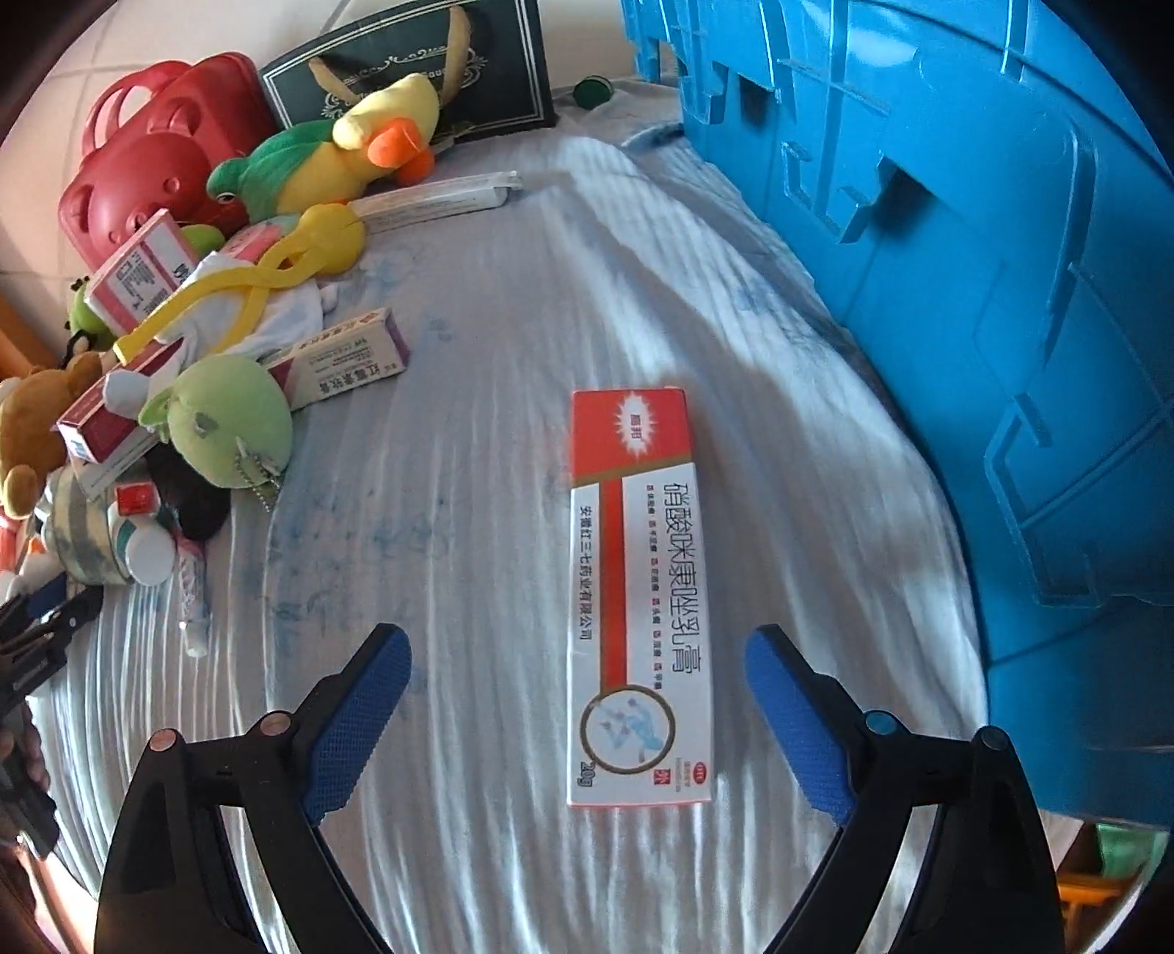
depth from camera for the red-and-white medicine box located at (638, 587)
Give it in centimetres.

roughly 12.6cm

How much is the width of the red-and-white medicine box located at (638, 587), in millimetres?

roughly 39mm

